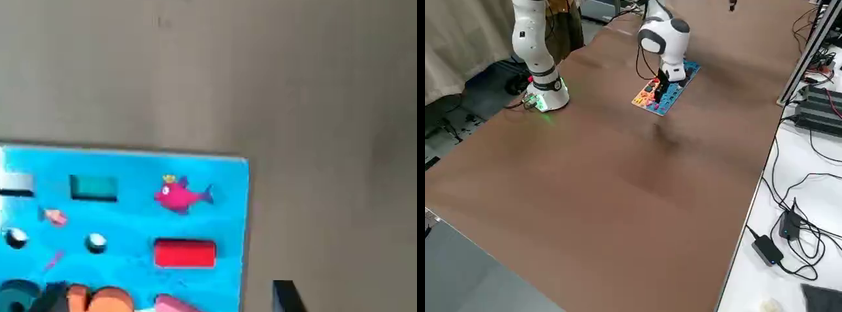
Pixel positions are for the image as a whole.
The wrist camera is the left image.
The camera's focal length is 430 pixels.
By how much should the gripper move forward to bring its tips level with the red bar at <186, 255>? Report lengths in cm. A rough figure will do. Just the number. 7
